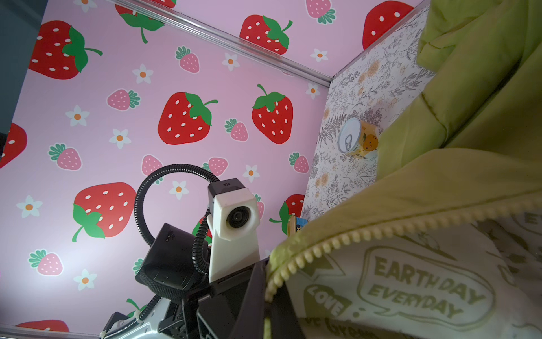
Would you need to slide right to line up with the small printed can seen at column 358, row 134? Yes.
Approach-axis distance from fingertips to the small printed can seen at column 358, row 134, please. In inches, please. 11.9
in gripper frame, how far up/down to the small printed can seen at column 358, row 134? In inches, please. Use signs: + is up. -1.3
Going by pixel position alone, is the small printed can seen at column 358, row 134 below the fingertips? No.
